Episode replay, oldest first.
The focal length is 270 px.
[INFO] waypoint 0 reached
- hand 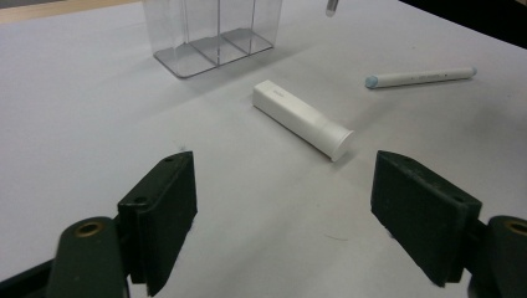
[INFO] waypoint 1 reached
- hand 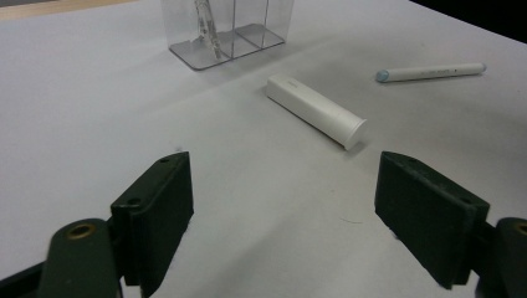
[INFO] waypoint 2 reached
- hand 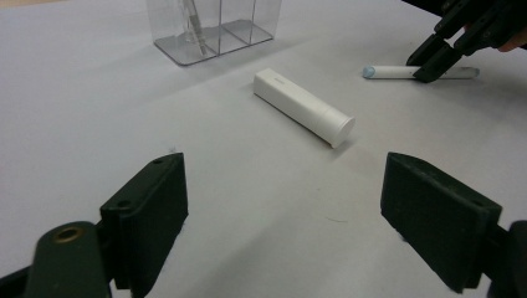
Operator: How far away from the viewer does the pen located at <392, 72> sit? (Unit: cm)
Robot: Roughly 28.6 cm.
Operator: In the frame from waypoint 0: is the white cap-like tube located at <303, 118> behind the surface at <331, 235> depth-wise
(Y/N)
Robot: Y.
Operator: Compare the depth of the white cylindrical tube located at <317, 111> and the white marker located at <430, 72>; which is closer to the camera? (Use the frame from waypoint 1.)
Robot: The white cylindrical tube.
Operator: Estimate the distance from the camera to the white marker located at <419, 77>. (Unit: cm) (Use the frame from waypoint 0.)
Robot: Roughly 29.0 cm.
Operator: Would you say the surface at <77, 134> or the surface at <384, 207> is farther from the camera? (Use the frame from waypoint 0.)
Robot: The surface at <77, 134>.
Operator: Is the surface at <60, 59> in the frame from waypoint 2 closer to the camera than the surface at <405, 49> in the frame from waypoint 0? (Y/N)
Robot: Y.
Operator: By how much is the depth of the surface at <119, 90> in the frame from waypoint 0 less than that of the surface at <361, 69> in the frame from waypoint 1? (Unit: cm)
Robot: 6.7 cm.
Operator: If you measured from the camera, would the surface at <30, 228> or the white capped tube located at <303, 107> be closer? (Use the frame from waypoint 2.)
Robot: The surface at <30, 228>.
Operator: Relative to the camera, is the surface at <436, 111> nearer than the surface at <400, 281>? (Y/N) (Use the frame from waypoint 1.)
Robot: N.
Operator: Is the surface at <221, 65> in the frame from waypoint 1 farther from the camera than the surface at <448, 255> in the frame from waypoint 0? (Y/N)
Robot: Y.
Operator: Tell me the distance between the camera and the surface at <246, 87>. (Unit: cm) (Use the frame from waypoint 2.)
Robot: Roughly 24.9 cm.
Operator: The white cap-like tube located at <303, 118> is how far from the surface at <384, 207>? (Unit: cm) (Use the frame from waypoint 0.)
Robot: Roughly 12.1 cm.
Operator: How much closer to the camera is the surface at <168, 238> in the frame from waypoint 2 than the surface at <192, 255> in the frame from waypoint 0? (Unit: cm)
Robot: 6.8 cm.
